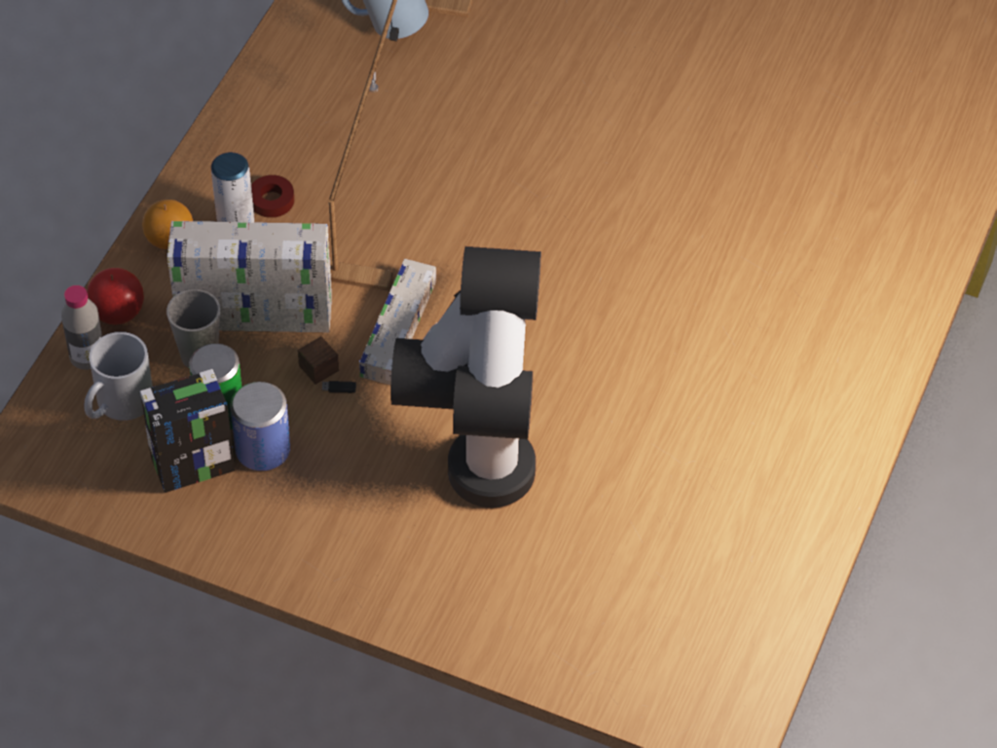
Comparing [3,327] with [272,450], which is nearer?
[272,450]

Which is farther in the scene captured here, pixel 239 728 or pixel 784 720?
pixel 239 728

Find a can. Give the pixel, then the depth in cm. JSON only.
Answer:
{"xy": [232, 188], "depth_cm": 367.1}

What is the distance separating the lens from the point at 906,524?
15.024 feet

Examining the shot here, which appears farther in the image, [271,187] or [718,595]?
[271,187]

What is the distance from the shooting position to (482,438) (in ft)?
11.183

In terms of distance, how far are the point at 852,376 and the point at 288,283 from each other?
0.791m

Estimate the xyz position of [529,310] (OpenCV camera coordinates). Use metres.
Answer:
(0.039, -0.081, 3.331)

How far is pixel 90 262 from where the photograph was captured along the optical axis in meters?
4.901

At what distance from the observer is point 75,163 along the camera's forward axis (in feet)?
16.554

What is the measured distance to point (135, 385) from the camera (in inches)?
138.53

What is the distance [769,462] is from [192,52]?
2087 millimetres

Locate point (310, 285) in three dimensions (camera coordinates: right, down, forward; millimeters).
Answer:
(-258, -121, 3579)

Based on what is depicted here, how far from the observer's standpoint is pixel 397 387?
3.408m

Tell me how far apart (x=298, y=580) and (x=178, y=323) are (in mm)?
422

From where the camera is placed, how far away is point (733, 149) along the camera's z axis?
12.717 feet

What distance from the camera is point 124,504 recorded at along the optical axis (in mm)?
3490

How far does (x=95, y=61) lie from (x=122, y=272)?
166.3 centimetres
